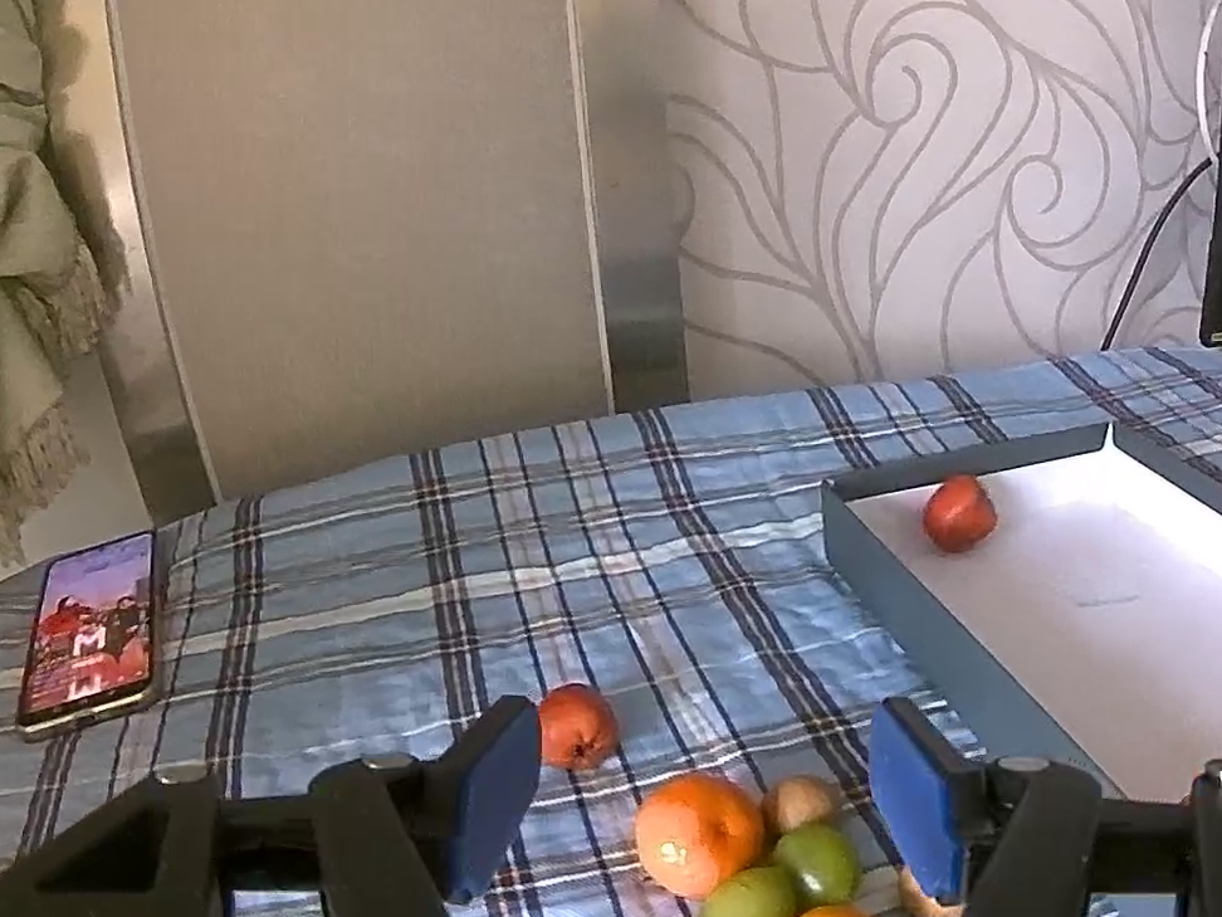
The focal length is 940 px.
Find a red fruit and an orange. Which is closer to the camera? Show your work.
Red fruit: at (580, 728), depth ≈ 31.9 cm
Orange: at (698, 824), depth ≈ 26.6 cm
Depths: 26.6 < 31.9
Closer: orange
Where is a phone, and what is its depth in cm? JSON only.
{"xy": [91, 661], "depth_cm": 37.9}
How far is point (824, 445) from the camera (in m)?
0.531
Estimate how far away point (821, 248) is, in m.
0.685
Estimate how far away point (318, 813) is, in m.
0.086
